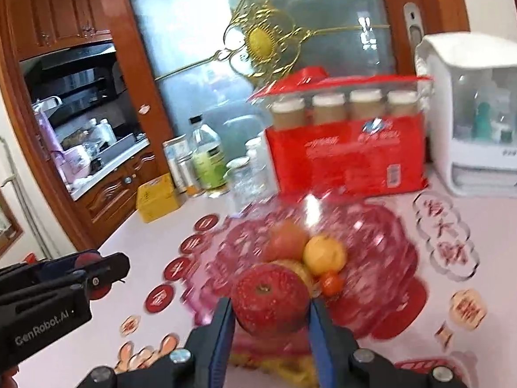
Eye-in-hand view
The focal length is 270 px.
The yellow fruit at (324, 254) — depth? 32.3 centimetres
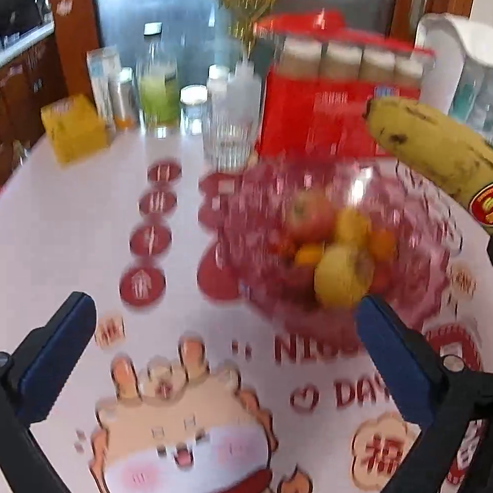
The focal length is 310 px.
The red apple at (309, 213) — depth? 34.3 centimetres
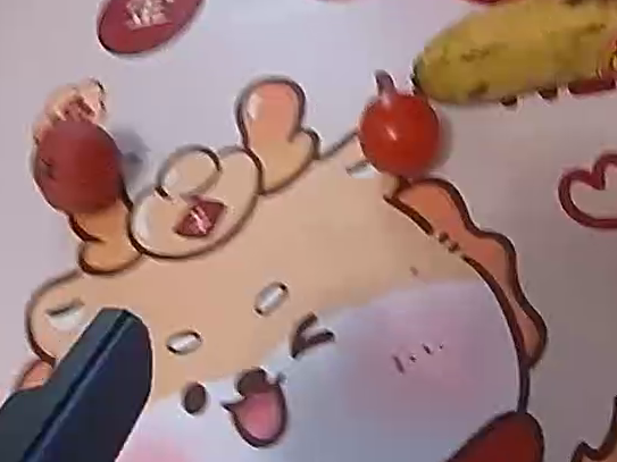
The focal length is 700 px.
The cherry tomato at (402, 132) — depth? 22.3 centimetres
